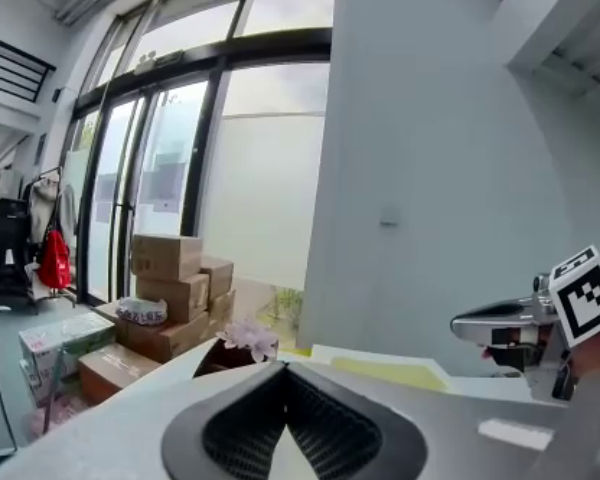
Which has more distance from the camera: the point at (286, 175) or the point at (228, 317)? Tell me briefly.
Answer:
Looks like the point at (286, 175).
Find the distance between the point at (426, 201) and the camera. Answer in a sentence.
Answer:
Its depth is about 1.01 metres.
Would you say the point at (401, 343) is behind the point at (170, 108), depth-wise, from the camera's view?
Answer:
no
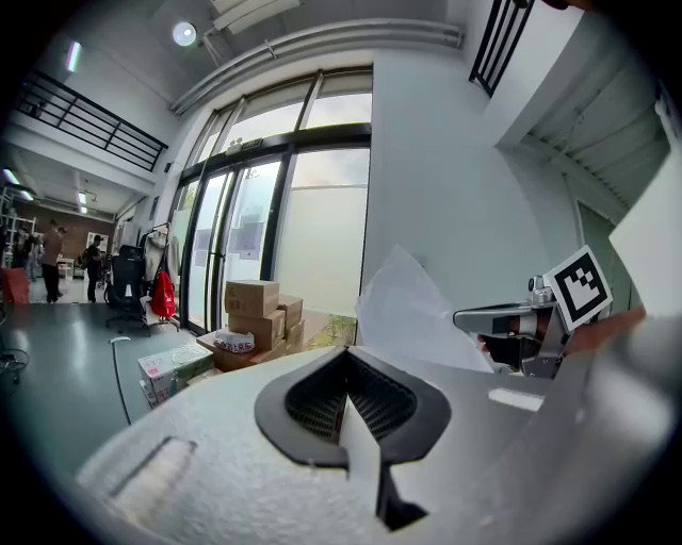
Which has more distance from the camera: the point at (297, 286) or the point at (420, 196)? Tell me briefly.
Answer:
Looks like the point at (297, 286).
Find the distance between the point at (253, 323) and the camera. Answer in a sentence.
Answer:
Its depth is about 0.74 metres.
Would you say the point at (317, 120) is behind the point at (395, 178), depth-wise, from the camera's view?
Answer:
yes
